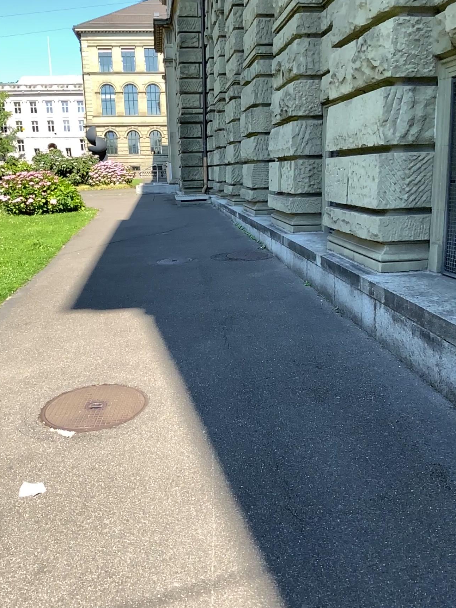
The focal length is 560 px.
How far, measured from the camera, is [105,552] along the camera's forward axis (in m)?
2.27

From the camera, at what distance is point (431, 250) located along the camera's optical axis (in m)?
4.66

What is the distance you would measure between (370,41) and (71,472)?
13.0ft

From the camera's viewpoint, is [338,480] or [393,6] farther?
[393,6]

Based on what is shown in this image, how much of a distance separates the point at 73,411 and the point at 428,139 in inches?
133

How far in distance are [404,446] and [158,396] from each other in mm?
1580

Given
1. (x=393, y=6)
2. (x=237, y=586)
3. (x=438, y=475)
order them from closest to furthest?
(x=237, y=586)
(x=438, y=475)
(x=393, y=6)

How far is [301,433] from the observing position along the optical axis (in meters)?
3.11

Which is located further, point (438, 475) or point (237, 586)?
point (438, 475)

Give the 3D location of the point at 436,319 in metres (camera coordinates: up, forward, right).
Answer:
(-0.10, 3.53, 1.30)

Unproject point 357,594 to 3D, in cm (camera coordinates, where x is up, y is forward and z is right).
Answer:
(-100, 198, 45)

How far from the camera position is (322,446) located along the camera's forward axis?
296 centimetres

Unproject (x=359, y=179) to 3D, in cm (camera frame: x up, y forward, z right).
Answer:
(109, 489, 115)

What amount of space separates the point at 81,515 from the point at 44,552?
0.25 metres

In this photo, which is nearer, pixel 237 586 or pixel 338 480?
pixel 237 586

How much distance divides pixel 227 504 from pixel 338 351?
2.05 m

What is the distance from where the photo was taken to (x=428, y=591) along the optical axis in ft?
6.49

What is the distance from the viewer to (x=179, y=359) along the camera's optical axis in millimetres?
4361

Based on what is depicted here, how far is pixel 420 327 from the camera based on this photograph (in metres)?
3.74

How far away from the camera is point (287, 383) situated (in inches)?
149

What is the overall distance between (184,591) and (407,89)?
398 cm

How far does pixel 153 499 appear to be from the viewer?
260cm

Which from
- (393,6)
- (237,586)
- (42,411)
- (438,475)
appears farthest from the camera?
(393,6)
